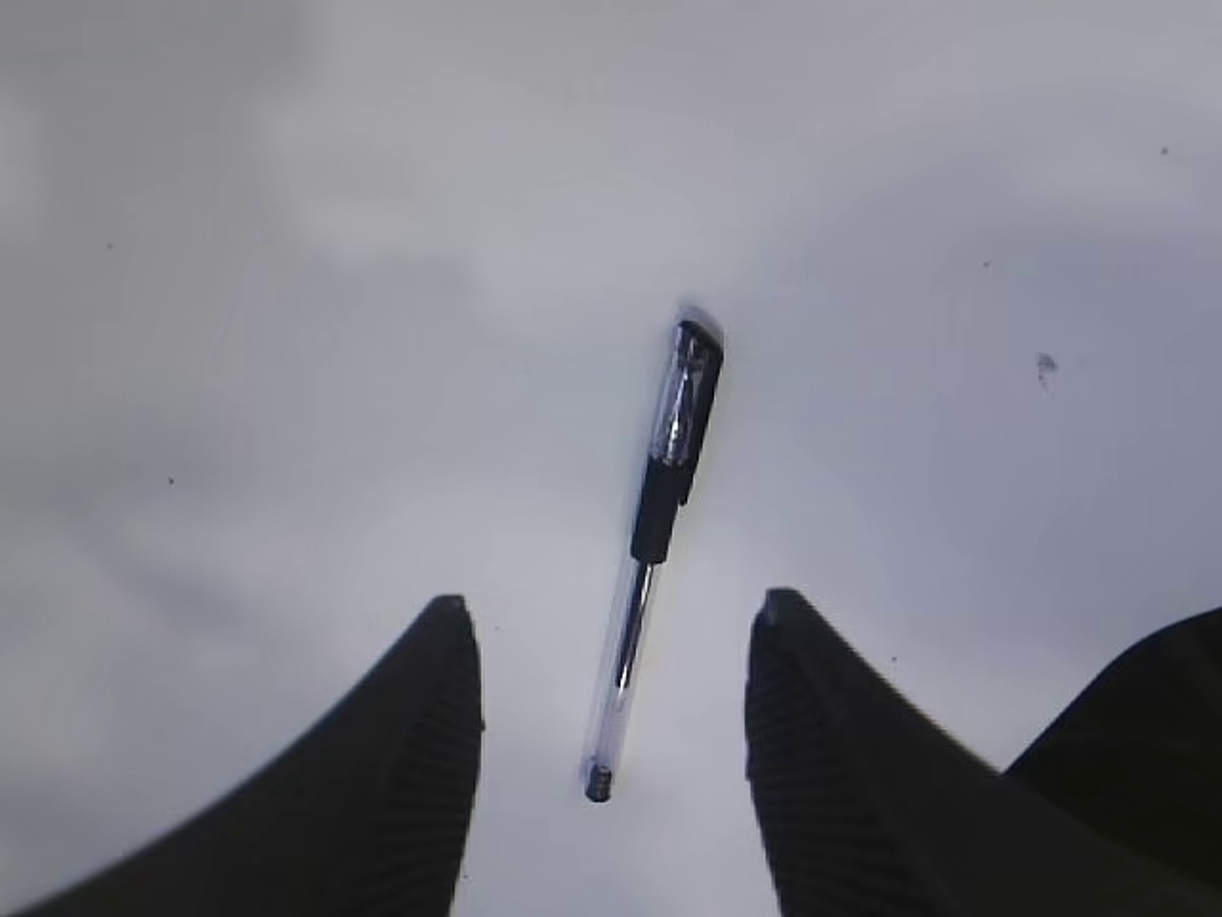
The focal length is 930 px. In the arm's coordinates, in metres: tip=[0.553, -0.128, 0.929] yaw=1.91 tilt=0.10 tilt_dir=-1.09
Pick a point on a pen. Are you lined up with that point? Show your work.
Pen: pixel (690, 383)
Going straight down, the gripper lands at: (646, 301)
Gap right in the image ~ 0.012 m
Gap up in the image ~ -0.019 m
Image right, in the arm's axes = (cos(yaw), sin(yaw)) = (cos(1.91), sin(1.91)) = (-0.333, 0.943)
Image up, in the arm's axes = (-sin(yaw), cos(yaw)) = (-0.943, -0.333)
Move = gap right * image right + gap up * image up = 0.012 * (-0.333, 0.943) + (-0.019) * (-0.943, -0.333) = (0.014, 0.018) m
Goal = tip + move = (0.553, -0.128) + (0.014, 0.018) = (0.567, -0.110) m
Distance to move = sqrt(0.014**2 + 0.018**2) = 0.023 m
Lined up (within 0.02 m)? 0.023 >= 0.02, so no
